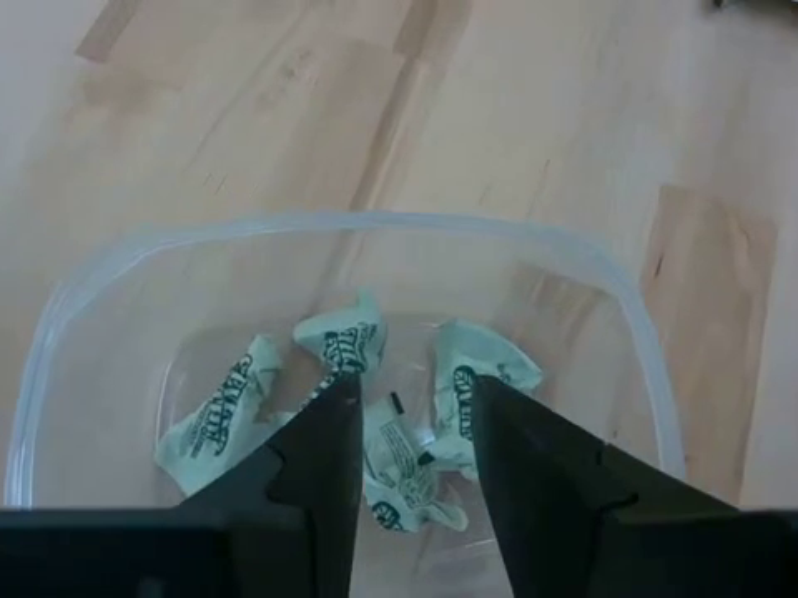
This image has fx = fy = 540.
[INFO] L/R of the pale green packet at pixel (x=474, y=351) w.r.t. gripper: Right
